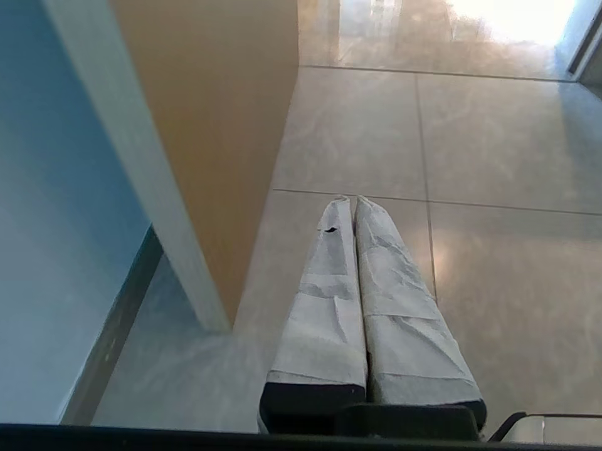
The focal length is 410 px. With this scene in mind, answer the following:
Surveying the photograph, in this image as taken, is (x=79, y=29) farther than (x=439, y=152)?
No

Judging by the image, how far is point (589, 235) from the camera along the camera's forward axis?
94.1cm

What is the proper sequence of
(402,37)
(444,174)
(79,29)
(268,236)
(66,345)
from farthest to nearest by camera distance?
(402,37), (444,174), (268,236), (66,345), (79,29)

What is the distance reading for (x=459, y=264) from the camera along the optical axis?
89.8 centimetres

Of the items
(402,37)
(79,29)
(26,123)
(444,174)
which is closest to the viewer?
(79,29)

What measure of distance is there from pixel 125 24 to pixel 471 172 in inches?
37.71

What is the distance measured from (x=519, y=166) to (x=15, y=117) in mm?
1123

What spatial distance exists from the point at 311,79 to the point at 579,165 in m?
0.866

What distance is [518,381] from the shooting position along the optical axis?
2.385 ft

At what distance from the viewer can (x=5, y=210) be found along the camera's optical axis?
51.3 centimetres

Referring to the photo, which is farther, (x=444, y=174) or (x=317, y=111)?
(x=317, y=111)

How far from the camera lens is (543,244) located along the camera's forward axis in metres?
0.926

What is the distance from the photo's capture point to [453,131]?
120.7cm

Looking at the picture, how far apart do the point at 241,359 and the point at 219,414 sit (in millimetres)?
104

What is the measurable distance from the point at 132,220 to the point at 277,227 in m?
0.322

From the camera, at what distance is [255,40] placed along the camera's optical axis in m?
0.809

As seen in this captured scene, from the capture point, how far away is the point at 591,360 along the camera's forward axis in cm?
74.7

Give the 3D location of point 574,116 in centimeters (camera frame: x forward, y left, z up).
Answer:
(124.6, -85.5, 34.1)

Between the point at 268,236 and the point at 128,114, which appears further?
the point at 268,236

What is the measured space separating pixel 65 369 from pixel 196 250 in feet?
1.012

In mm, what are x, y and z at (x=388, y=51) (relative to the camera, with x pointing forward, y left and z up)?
(1530, -329, 656)

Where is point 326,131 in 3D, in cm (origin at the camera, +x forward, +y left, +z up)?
(121.8, -7.5, 28.1)

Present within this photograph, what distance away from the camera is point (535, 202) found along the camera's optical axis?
39.92 inches
